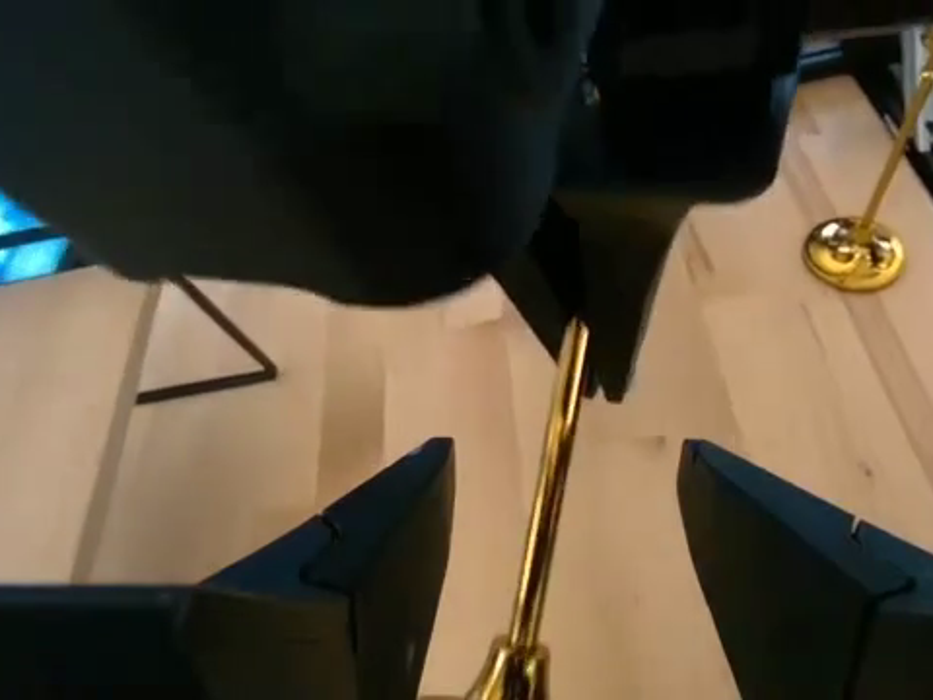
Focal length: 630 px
To line up with the gold candle stick holder at [854, 245], the gripper must shift right.
The axial distance from the jaws to the gold candle stick holder at [854, 245] is 13.6 inches.
